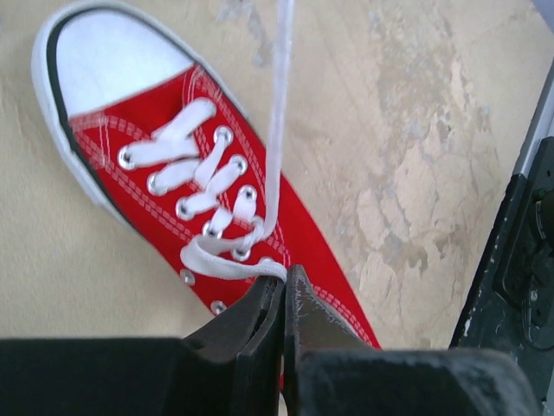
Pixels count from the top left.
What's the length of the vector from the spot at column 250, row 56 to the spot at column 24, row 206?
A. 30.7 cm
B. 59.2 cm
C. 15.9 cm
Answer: C
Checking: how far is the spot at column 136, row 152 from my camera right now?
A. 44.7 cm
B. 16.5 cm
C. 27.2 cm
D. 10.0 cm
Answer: B
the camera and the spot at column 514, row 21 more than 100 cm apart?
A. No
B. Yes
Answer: A
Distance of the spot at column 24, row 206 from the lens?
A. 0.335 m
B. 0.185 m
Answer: B
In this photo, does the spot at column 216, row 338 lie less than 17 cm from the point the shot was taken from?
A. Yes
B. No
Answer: A
